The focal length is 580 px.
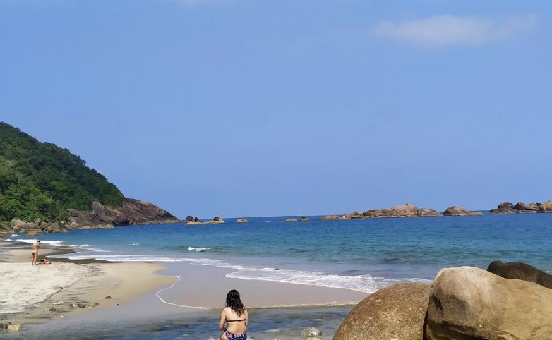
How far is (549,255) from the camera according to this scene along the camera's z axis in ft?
106

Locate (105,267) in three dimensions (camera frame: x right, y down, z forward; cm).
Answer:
(-843, 484, 2931)

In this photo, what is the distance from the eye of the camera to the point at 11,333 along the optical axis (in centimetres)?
1292

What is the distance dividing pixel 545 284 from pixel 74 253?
34.3 m

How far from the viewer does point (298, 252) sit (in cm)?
4053

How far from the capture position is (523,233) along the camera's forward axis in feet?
183

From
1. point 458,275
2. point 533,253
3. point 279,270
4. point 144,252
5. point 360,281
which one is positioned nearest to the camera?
point 458,275

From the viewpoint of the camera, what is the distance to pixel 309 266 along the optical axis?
29696 millimetres

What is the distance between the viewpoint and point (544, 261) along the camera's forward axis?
29.2 metres

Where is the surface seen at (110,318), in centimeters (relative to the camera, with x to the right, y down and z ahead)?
(-417, 377, 1487)

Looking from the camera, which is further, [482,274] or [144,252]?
[144,252]

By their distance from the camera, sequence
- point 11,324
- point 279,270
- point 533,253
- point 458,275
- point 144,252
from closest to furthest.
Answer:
1. point 458,275
2. point 11,324
3. point 279,270
4. point 533,253
5. point 144,252

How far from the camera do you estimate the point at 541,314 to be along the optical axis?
9.81m

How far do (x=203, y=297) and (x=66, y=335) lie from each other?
6253 mm

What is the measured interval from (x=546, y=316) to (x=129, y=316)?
1023 cm

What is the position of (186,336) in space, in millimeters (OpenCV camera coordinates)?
(-1917, 3574, 12503)

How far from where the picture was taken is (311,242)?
175 ft

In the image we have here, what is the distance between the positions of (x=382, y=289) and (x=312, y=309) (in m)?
5.03

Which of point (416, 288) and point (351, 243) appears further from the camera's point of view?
point (351, 243)

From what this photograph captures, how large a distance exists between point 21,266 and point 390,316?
69.5 ft

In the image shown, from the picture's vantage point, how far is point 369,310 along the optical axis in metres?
10.5

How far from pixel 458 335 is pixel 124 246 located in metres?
47.8

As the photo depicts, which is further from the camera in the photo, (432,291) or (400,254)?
(400,254)
